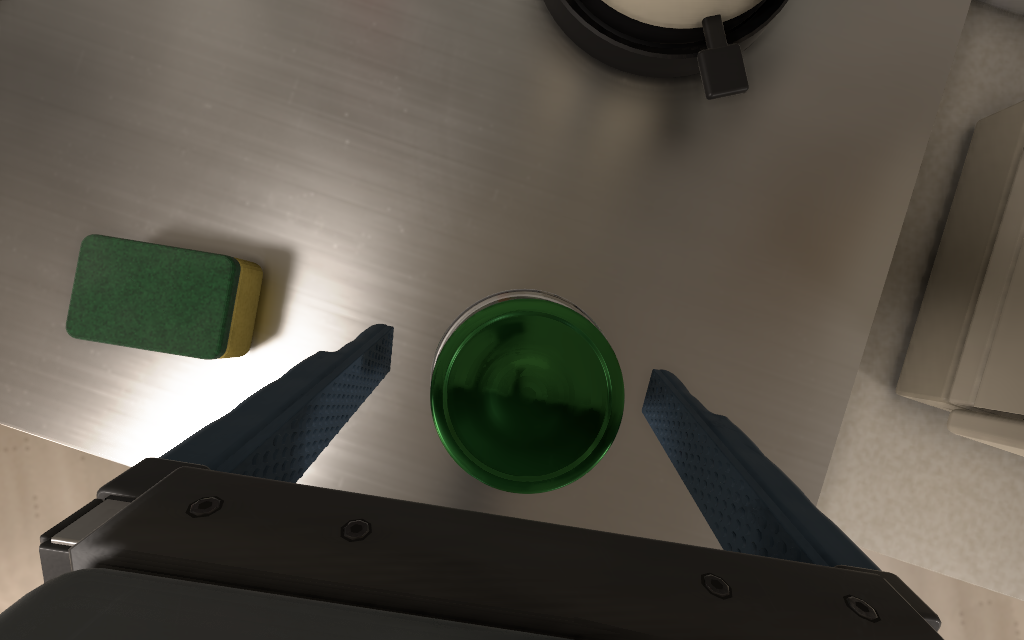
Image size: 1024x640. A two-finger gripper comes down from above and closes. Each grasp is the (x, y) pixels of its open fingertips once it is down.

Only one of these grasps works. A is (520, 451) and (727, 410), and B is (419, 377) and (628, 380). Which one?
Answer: B

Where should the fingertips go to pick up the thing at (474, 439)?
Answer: [[422, 411], [625, 354]]

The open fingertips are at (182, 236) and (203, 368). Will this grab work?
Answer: Yes

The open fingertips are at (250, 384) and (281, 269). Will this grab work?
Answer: No

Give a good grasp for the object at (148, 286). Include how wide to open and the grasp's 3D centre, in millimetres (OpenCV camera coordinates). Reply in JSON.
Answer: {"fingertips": [[170, 364], [193, 235]], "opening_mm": 87, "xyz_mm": [-219, -14, 273]}

